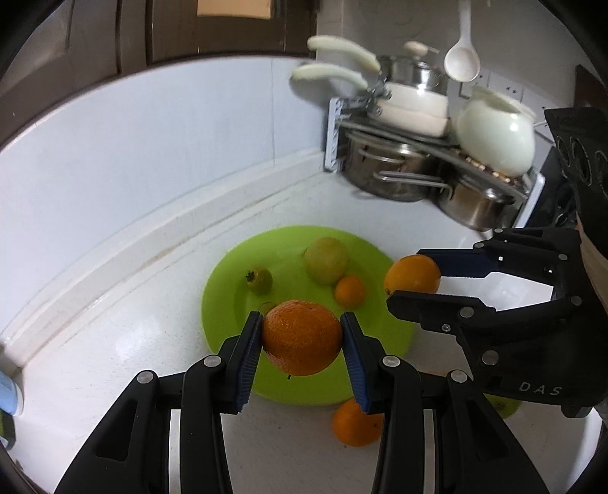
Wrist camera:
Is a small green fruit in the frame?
yep
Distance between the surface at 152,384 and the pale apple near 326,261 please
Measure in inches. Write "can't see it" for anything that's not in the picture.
7.6 in
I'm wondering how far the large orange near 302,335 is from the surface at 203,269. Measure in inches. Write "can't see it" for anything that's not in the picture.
8.7 in
